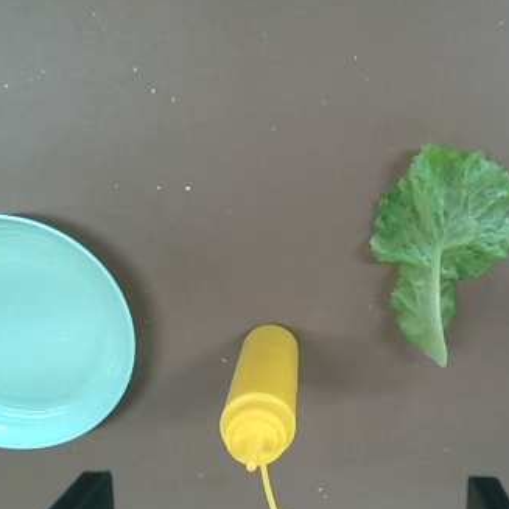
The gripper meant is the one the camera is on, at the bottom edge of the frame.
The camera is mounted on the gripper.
fingers -> the lettuce leaf: lateral, vertical, depth?
11 centimeters to the right, 7 centimeters up and 32 centimeters forward, relative to the hand.
How far is it, along the gripper's heading, from the fingertips to the mustard bottle?
20 centimeters.
What's the z-distance of the mint-green plate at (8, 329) from the camera?
The mint-green plate sits about 49 centimeters away.
What left-right shift would put the TCP in line with the mustard bottle?
Best guess: 3 centimeters to the left.
how far sideways is the mint-green plate from the tool tip
I'd say 25 centimeters to the left.
